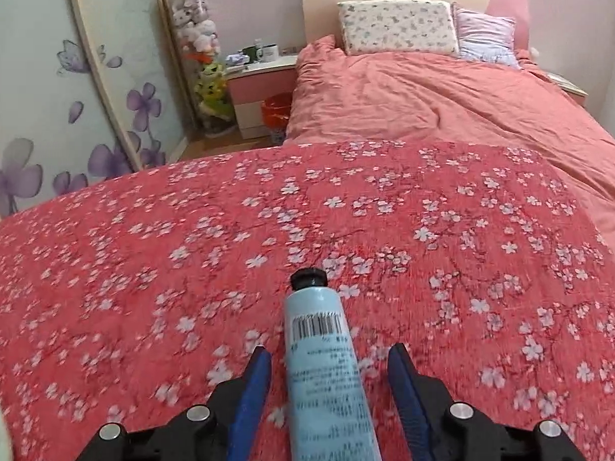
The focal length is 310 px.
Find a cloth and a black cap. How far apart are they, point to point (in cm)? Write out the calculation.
Cloth: at (111, 301), depth ≈ 15.4 cm
Black cap: at (313, 276), depth ≈ 13.6 cm
Gap in the image plane ≈ 12.6 cm
Depth gap = 15.4 - 13.6 = 1.8 cm
Straight-line distance = √(gap in the image plane² + depth gap²) = √(12.6² + 1.8²) = 12.7 cm
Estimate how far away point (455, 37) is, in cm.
124.3
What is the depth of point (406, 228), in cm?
17.3
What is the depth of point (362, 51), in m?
1.29
